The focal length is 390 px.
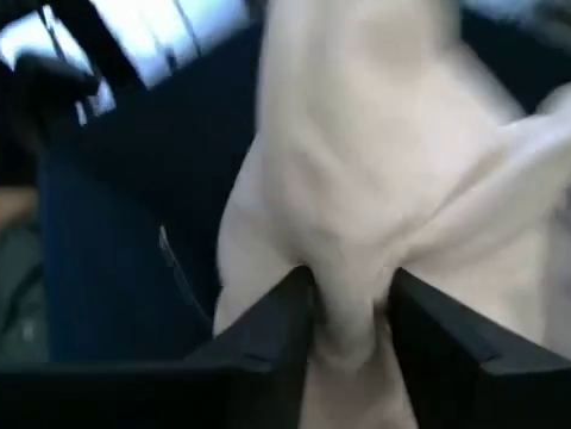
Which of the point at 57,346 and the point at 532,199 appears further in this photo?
the point at 57,346

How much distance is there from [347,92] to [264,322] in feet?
0.213

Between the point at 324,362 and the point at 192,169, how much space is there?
246 mm

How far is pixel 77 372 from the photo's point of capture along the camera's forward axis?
1.42 inches

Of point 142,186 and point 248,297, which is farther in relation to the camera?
point 142,186

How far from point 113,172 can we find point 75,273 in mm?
98

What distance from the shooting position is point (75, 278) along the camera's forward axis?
0.215 meters

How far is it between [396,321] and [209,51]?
0.252 m

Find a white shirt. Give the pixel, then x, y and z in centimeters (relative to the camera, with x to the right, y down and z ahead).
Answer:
[349,292], at (1.6, 1.9, 9.4)

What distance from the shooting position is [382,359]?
0.341 feet

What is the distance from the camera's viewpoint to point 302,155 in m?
0.103

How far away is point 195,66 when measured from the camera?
11.14 inches

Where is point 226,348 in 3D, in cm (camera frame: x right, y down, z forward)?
(-0.9, 2.2, 6.3)

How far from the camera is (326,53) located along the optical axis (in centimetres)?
10.5

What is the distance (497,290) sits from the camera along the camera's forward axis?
11.7cm

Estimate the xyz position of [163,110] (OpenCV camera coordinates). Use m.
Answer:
(-0.089, -0.076, 0.287)

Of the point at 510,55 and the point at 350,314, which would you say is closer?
the point at 350,314

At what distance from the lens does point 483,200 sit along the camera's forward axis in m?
0.107
